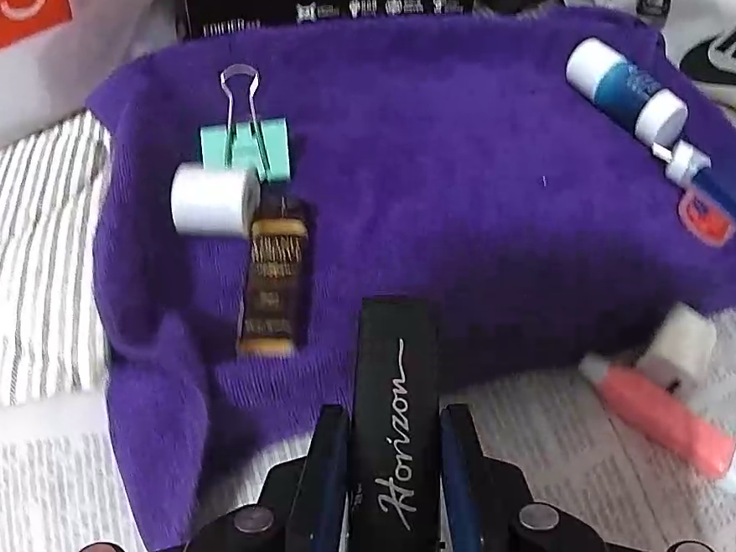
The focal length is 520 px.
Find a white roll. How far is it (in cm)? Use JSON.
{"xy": [212, 200], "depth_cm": 19.4}
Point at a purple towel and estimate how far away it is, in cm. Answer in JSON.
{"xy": [453, 174], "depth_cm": 24.5}
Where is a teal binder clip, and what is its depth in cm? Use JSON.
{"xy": [254, 143], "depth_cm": 22.7}
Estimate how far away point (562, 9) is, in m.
0.317
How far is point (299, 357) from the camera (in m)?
0.147
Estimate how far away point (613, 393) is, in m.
0.179
